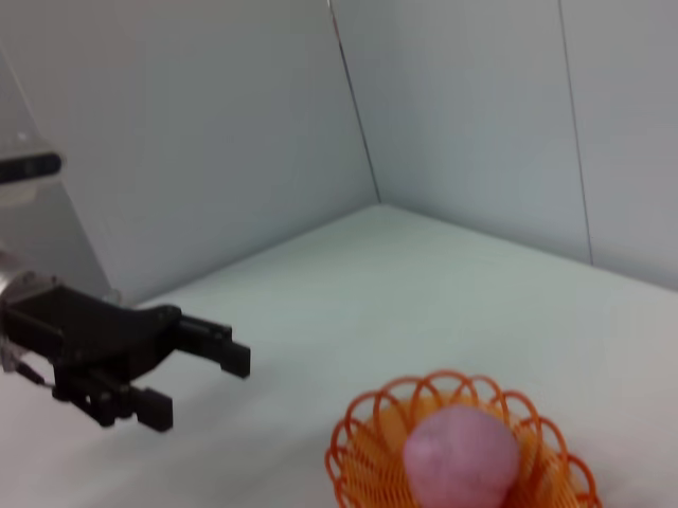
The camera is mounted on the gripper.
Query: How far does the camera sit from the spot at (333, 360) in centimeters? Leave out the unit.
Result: 57.6
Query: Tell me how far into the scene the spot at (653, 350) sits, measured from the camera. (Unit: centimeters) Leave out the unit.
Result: 46.9
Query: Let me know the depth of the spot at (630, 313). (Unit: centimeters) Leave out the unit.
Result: 51.9
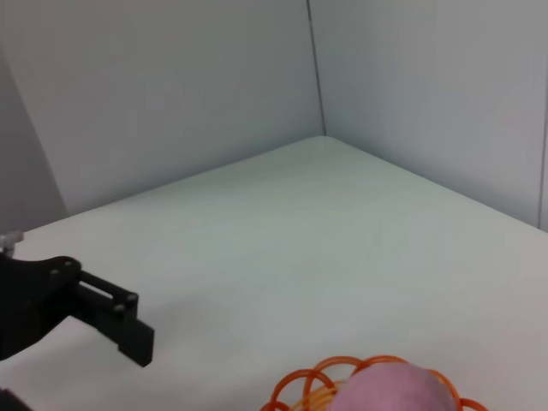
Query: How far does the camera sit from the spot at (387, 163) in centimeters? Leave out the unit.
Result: 66.7
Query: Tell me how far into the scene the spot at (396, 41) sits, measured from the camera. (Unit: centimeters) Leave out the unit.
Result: 59.2
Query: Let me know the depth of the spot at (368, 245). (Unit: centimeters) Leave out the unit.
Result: 50.2
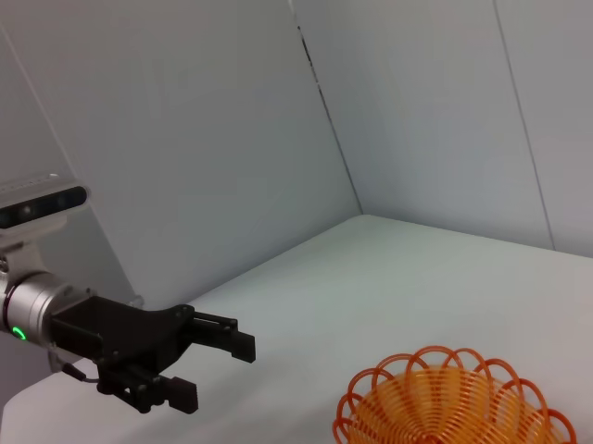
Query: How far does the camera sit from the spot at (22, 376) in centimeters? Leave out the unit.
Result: 117.5
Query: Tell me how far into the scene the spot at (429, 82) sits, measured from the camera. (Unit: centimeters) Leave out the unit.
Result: 67.9
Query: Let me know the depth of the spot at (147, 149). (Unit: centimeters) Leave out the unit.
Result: 82.3
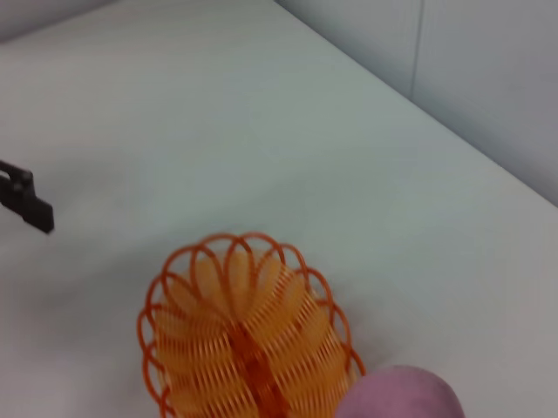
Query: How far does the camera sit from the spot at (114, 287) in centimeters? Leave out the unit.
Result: 41.5
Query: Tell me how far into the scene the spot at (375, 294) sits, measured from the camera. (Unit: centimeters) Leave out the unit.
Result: 39.0
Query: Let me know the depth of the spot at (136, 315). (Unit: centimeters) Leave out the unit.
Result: 39.5
